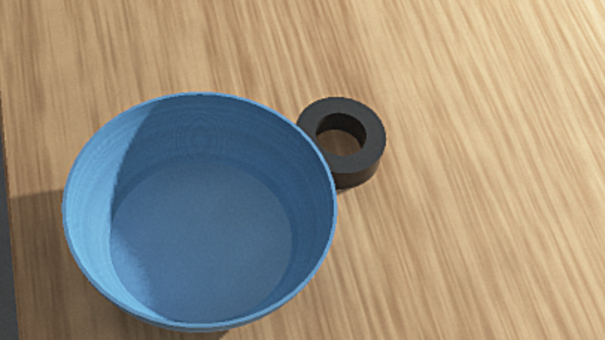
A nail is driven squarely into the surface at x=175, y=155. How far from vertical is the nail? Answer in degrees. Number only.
57

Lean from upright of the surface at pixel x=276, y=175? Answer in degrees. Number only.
31

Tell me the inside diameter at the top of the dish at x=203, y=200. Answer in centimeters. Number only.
14.0

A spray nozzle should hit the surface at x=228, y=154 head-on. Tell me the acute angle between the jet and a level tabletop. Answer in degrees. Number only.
32

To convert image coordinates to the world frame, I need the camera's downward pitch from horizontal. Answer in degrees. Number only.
58

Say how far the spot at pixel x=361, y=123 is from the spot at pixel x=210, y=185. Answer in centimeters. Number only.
10.1

